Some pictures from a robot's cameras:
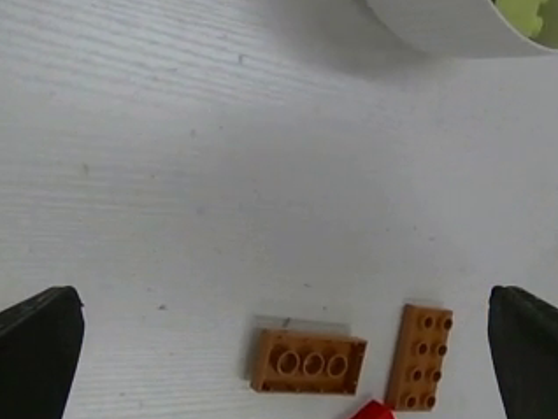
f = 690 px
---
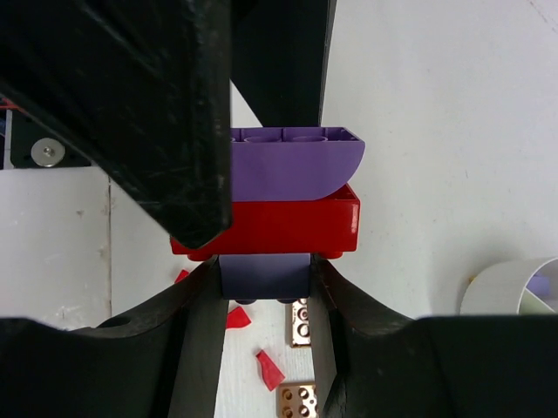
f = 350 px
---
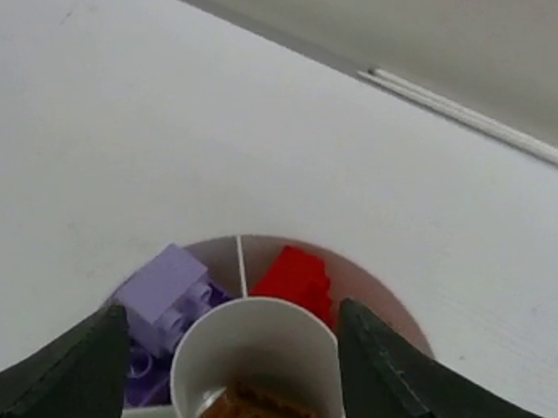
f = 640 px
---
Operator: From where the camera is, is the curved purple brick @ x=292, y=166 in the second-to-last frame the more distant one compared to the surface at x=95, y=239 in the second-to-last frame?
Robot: No
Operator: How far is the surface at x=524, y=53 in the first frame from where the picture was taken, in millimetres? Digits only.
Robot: 303
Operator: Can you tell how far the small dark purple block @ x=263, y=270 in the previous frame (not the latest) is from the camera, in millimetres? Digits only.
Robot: 124
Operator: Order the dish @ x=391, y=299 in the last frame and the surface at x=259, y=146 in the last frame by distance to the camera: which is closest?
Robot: dish @ x=391, y=299 in the last frame
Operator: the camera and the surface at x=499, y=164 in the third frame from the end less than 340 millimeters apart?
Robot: No
